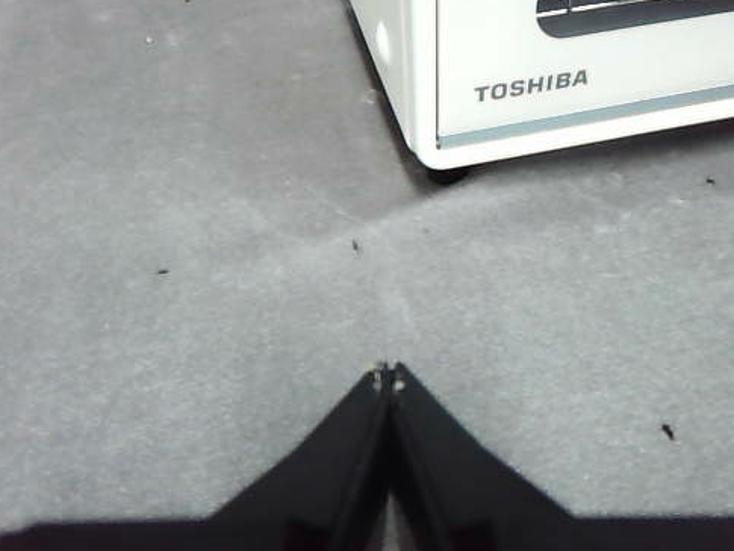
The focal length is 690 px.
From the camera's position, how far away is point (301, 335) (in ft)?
0.772

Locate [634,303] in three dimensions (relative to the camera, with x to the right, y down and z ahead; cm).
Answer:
(9.2, 1.0, 23.4)

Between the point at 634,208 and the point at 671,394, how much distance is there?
0.086 metres

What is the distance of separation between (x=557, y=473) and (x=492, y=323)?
0.183 feet

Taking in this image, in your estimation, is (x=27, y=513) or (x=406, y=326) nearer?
(x=27, y=513)

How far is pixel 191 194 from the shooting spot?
0.291 metres

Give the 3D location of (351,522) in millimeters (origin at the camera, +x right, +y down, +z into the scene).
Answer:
(-2, 30, 86)

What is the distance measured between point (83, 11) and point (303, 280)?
0.905ft

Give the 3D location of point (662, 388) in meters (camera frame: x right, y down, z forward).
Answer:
(0.090, 0.035, 0.210)

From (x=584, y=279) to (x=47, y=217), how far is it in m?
0.215

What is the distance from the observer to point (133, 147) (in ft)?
1.040

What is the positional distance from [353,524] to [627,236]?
0.201 metres

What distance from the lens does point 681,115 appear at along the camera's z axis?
0.252 m

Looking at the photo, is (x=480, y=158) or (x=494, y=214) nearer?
(x=480, y=158)

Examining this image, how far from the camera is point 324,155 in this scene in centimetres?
30.3

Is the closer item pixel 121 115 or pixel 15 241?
pixel 15 241

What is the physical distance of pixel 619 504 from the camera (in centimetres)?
18.7

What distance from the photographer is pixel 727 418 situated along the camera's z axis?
202 mm

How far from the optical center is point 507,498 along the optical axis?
82 millimetres

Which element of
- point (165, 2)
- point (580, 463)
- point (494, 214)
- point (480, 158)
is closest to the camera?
point (580, 463)

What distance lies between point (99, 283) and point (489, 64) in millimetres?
161

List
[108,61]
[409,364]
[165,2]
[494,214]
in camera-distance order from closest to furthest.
[409,364]
[494,214]
[108,61]
[165,2]

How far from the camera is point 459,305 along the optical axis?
0.239 metres
